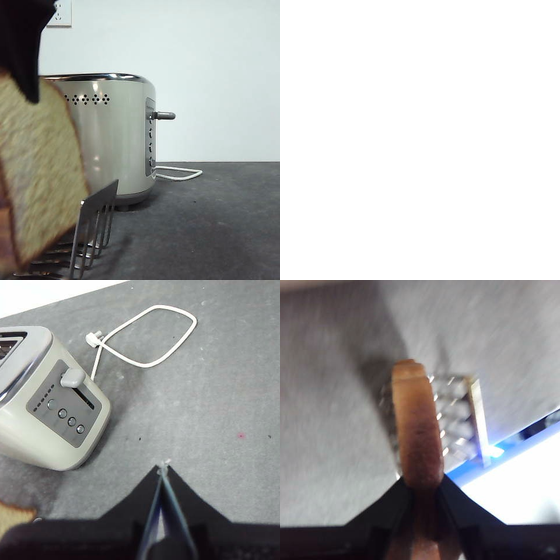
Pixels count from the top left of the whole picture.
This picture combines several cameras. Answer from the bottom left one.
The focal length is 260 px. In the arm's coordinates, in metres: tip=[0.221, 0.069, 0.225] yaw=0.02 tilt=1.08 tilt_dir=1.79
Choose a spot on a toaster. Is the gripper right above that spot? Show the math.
Toaster: pixel (40, 396)
Where the gripper would land: (230, 557)
Error right in the picture ~ -0.190 m
Error up in the picture ~ 0.164 m
Picture right, in the arm's axes = (cos(yaw), sin(yaw)) = (cos(0.02), sin(0.02)) = (1.000, 0.020)
Picture up, in the arm's axes = (-sin(yaw), cos(yaw)) = (-0.020, 1.000)
Move = error right * picture right + error up * picture up = -0.190 * (1.000, 0.020) + 0.164 * (-0.020, 1.000) = (-0.193, 0.160) m
Target = tip + move = (0.221, 0.069) + (-0.193, 0.160) = (0.028, 0.229) m
Distance to move = sqrt((-0.193)**2 + 0.160**2) = 0.251 m
Lined up (within 0.02 m)? 0.251 >= 0.02, so no
